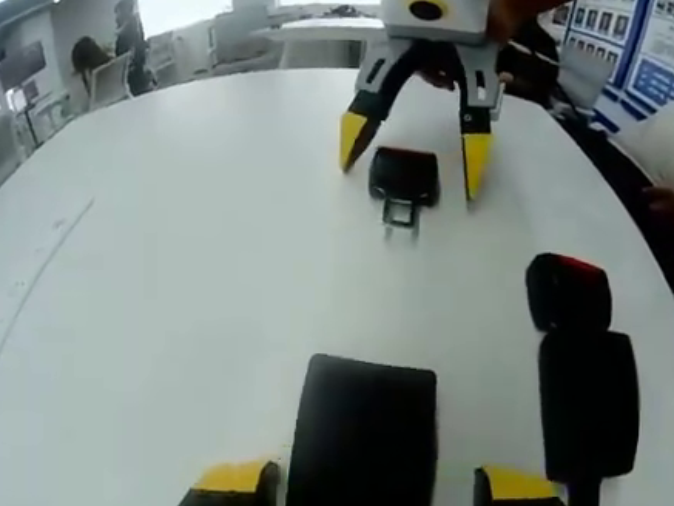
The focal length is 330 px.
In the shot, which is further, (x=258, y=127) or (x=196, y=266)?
(x=258, y=127)

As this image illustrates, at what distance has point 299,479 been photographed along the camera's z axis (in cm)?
9.1

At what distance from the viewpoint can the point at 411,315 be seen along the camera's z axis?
168 mm

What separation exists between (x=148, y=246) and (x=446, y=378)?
0.218 meters

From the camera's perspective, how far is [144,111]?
18.87 inches

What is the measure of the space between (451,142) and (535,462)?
302mm

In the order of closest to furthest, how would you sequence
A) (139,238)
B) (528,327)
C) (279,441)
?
(279,441) → (528,327) → (139,238)

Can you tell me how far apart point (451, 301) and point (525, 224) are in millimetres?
110

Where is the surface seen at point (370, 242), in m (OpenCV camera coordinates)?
(0.021, -0.006, 0.208)

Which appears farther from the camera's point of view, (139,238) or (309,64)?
(309,64)

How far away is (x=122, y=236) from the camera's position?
228mm

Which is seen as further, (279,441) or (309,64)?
(309,64)

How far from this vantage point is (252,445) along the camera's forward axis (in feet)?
0.399

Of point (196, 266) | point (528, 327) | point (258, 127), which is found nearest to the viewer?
point (528, 327)

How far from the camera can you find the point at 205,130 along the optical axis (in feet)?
1.181

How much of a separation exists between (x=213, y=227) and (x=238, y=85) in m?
0.402

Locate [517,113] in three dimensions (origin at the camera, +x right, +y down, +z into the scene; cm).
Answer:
(27.2, -23.5, 42.8)

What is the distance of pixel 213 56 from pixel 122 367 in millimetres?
2593

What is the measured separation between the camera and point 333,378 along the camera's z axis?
115 mm

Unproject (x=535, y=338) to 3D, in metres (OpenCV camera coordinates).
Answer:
(0.111, 0.045, 0.154)

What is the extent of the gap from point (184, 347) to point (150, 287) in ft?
0.190

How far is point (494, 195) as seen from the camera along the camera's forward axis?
0.251m

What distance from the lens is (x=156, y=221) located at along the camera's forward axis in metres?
0.236
